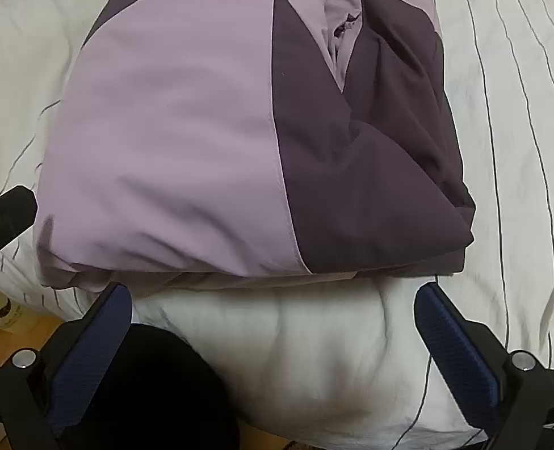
How far from the camera would you say the spot at 244,81 is?
~0.195 m
Camera-wise, the spot at 447,106 or the spot at 97,174, which is closer?
The spot at 97,174
Estimate the distance from the camera to the spot at 195,147.
~0.190 m
What's the camera's distance to the spot at 251,387?
~0.248 m
From the spot at 97,174, how far is the spot at 244,81?
~0.109 m
